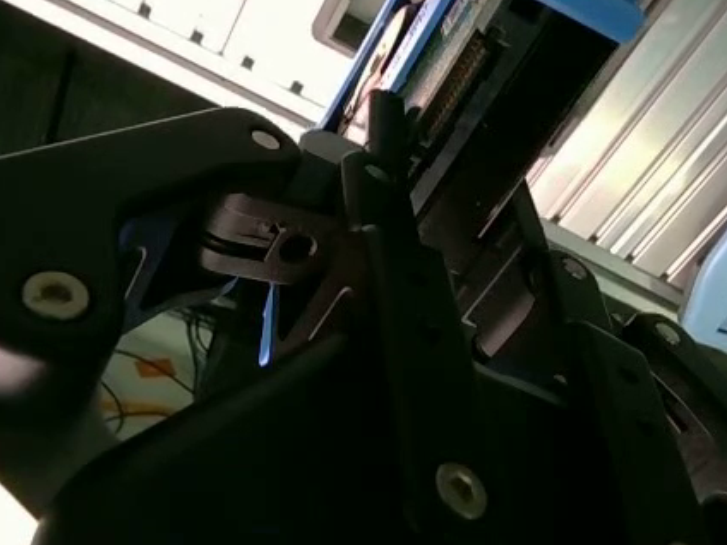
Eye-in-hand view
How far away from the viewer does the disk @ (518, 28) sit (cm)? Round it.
12 cm, roughly.

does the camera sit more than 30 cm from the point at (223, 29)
Yes.

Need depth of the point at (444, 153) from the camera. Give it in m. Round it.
Estimated at 0.13 m.

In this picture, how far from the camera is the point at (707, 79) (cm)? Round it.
Maybe 48 cm.

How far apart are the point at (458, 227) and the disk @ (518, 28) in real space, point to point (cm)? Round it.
Looks like 4 cm.

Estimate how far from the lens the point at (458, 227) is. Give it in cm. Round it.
Maybe 14 cm.

